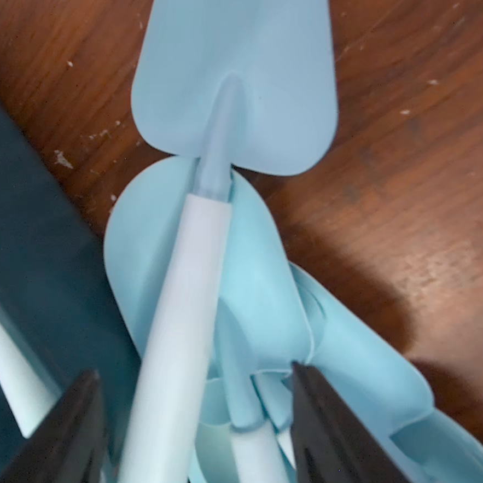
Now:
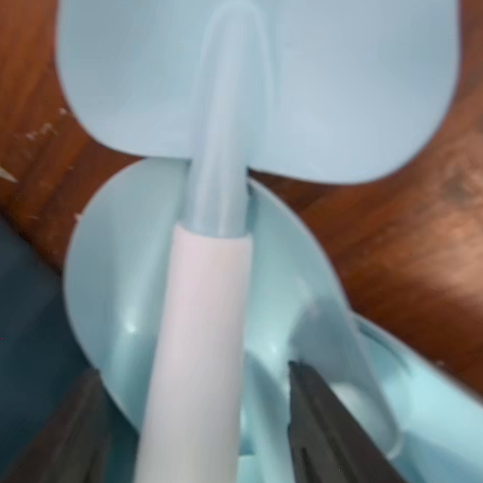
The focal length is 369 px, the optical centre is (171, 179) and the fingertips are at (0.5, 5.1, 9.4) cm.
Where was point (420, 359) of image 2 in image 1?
[334, 302]
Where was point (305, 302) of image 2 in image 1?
[262, 258]
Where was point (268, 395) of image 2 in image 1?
[235, 328]
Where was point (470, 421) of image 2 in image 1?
[362, 350]
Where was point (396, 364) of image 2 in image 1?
[317, 308]
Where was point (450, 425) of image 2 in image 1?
[348, 354]
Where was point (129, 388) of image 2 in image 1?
[138, 317]
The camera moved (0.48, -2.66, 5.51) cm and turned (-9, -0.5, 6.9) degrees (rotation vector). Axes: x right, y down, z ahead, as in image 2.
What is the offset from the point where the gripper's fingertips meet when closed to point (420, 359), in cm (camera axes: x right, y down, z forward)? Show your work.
Match in image 1: (334, 302)
Lens distortion: small
Without the rotation = (334, 302) rotated by (9, 0.5, -6.9) degrees = (342, 221)
Disparity in y = 221 - 359 = -138 px
Pixels from centre = 221 - 179 = 42 px
Depth = (focal length × move down - pixels from centre × move ahead) / disparity = (369 × (-2.66) - 42 × 5.51) / (-138) = (-981.54 - 231.42) / (-138) = -1212.96 / (-138) = 8.8 cm
Right of the camera ≈ 5.9 cm
Down from the camera ≈ 4.0 cm
Offset = (right, down, depth) - fingertips = (5.9, 4.0, 8.8) - (0.5, 5.1, 9.4) = (5.4, -1.1, -0.6) cm
If I closed now, would that point be between the fingertips? no
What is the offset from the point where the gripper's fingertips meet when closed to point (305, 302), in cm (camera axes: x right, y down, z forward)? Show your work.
Match in image 1: (262, 258)
Lens distortion: small
Without the rotation = (262, 258) rotated by (9, 0.5, -6.9) degrees = (269, 188)
Disparity in y = 188 - 302 = -114 px
Pixels from centre = 188 - 179 = 9 px
Depth = (focal length × move down - pixels from centre × move ahead) / disparity = (369 × (-2.66) - 9 × 5.51) / (-114) = (-981.54 - 49.59) / (-114) = -1031.13 / (-114) = 9.0 cm
Right of the camera ≈ 3.3 cm
Down from the camera ≈ 2.8 cm
Offset = (right, down, depth) - fingertips = (3.3, 2.8, 9.0) - (0.5, 5.1, 9.4) = (2.8, -2.3, -0.4) cm
If I closed now, would that point be between the fingertips? no
